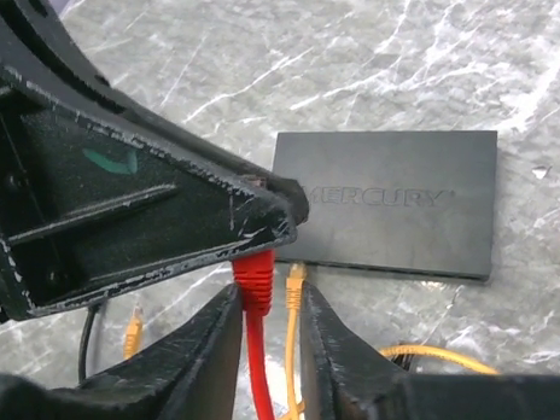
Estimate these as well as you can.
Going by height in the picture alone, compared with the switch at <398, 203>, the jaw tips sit lower.
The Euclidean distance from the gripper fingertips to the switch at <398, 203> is 7.9 in.
